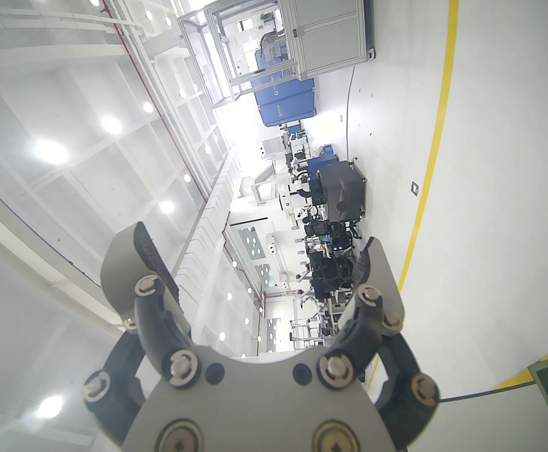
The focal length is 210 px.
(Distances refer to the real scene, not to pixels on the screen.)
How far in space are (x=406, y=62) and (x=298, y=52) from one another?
3.012 feet

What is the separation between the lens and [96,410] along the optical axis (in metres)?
0.070

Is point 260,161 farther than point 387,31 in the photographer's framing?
Yes

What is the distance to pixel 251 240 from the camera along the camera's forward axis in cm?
766.6

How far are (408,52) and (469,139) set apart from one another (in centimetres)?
83.7

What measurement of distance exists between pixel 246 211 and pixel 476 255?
6642 millimetres

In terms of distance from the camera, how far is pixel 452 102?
1.029 metres

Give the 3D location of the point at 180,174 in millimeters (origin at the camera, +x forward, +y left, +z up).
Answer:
(5823, 2384, 1529)

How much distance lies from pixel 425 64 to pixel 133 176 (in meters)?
5.045

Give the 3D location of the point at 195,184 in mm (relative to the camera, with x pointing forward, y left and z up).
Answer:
(6186, 2056, 1319)

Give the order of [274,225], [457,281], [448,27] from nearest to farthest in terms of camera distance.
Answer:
[448,27] < [457,281] < [274,225]

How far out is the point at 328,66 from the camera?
72.36 inches

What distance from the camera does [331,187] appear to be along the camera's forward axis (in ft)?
10.441

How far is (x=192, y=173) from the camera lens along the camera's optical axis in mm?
6078

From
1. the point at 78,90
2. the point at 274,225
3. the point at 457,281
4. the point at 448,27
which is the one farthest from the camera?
the point at 274,225

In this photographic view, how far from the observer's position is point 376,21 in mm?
1583

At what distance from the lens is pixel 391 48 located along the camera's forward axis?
147.4 centimetres

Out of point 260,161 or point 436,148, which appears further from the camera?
point 260,161

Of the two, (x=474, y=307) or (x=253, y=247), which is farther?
(x=253, y=247)

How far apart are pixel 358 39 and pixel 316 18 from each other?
16.33 inches

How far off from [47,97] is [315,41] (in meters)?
4.274

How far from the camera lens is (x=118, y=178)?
4.103 metres

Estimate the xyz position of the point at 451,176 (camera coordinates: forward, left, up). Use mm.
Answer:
(1155, -1116, 307)
